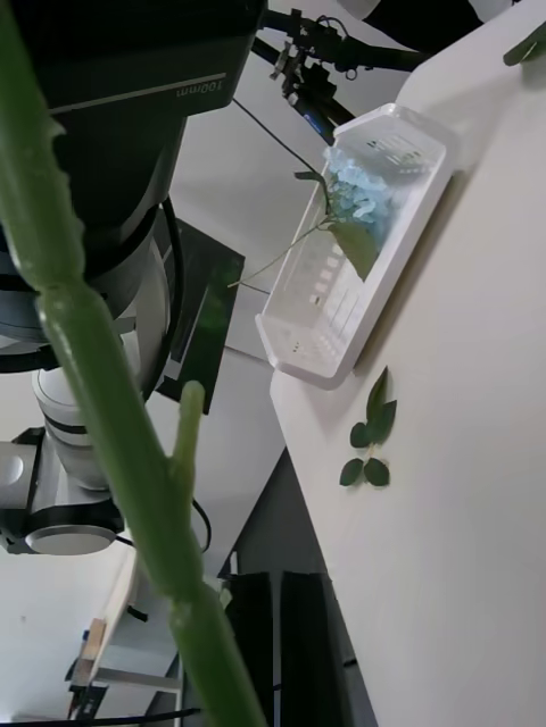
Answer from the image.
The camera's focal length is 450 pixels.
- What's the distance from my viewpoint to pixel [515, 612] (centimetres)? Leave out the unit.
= 30
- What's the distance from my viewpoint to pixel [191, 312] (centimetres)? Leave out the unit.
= 175
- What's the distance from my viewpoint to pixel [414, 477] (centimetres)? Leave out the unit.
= 45
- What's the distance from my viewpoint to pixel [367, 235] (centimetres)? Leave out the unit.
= 69
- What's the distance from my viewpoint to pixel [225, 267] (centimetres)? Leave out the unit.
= 212
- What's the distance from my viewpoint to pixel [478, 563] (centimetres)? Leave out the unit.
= 34
